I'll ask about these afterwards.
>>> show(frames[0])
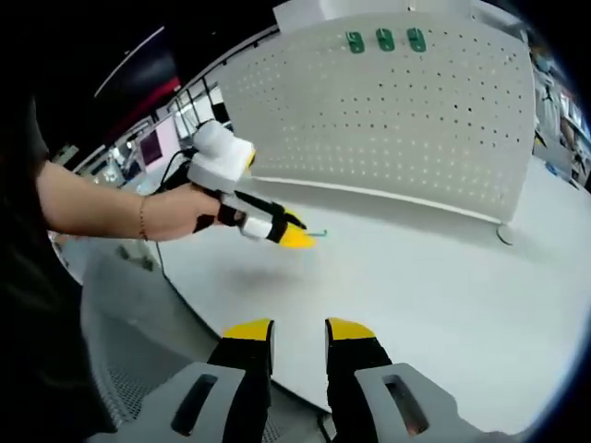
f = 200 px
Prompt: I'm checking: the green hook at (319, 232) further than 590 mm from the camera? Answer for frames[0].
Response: Nope

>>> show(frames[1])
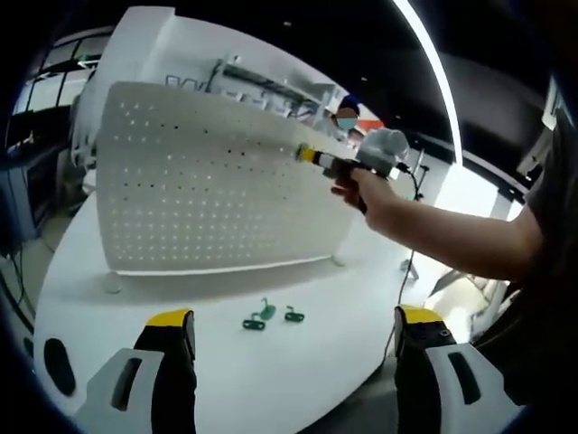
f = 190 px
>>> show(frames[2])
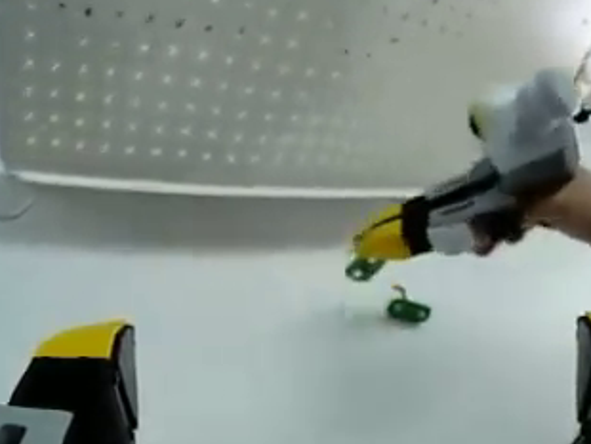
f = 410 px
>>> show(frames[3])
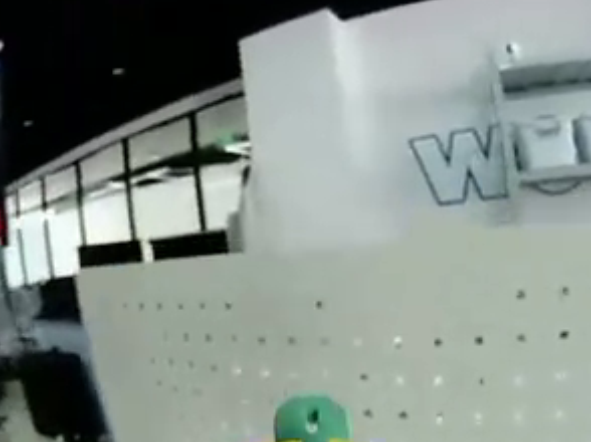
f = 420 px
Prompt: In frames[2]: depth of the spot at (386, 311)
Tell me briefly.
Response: Depth: 383 mm.

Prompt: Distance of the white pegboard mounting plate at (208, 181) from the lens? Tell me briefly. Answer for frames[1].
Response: About 317 mm.

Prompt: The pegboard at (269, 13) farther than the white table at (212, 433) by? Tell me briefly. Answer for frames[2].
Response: The pegboard at (269, 13) is farther by 51 mm.

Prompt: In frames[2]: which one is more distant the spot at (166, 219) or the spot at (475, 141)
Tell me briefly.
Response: the spot at (475, 141)

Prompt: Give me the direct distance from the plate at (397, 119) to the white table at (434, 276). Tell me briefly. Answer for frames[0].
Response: About 261 mm.

